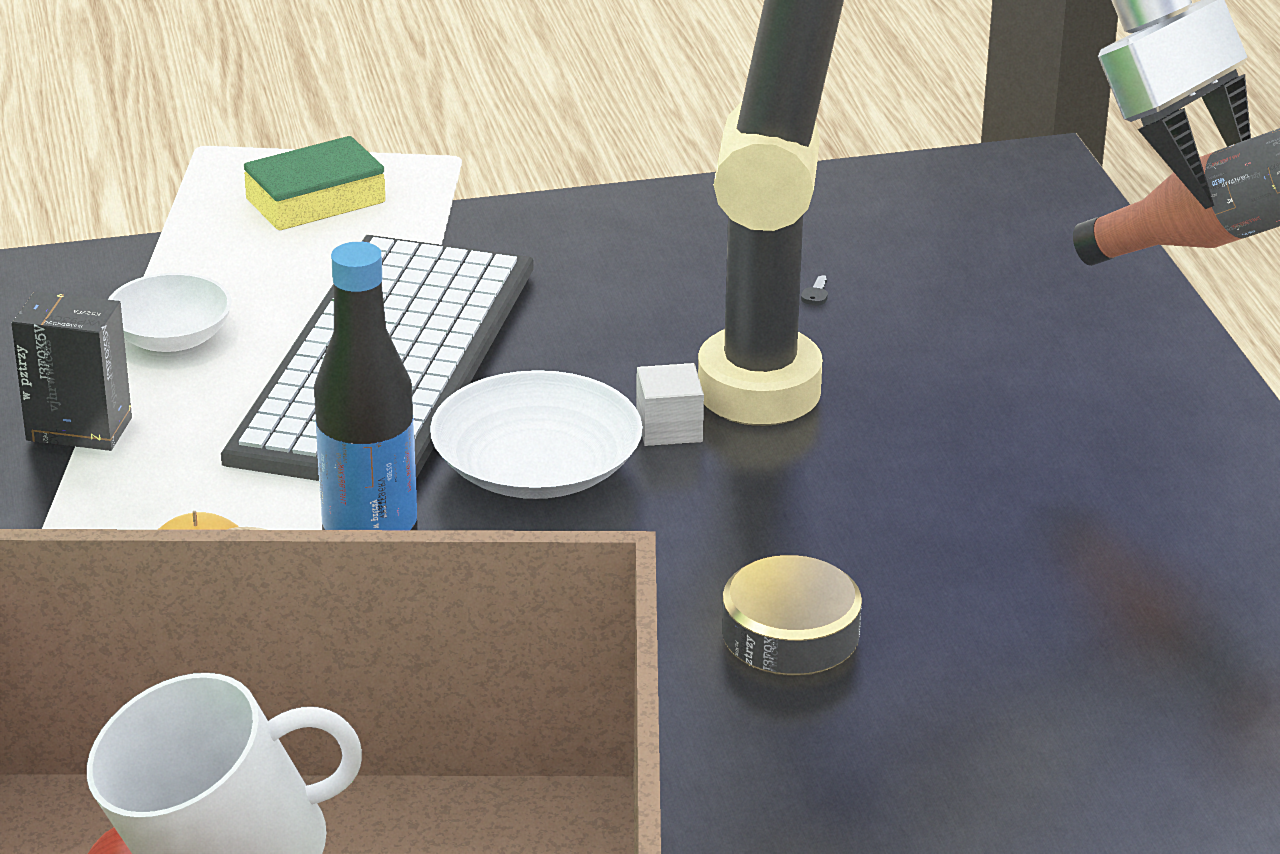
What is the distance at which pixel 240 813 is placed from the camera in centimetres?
148.2

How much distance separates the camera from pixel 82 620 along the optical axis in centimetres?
169.0

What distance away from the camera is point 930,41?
4.228 m

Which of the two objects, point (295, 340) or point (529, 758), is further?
point (295, 340)

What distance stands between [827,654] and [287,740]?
33.3 cm

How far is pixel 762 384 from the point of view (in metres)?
2.050

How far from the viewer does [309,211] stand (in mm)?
2285

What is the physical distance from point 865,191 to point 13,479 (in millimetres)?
715

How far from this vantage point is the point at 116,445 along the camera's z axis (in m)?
2.038

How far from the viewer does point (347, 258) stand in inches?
70.54

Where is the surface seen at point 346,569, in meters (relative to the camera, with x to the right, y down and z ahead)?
(-0.162, 0.079, 1.672)

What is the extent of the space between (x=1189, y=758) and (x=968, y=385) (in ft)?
1.363

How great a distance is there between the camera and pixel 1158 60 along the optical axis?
192.3cm

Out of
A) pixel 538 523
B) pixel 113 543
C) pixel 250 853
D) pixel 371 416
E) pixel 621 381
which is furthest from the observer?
pixel 621 381

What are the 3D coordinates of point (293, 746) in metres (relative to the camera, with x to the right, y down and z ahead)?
(-0.200, 0.184, 1.741)

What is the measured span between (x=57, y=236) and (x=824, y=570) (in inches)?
82.08

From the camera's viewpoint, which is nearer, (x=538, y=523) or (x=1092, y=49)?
(x=538, y=523)
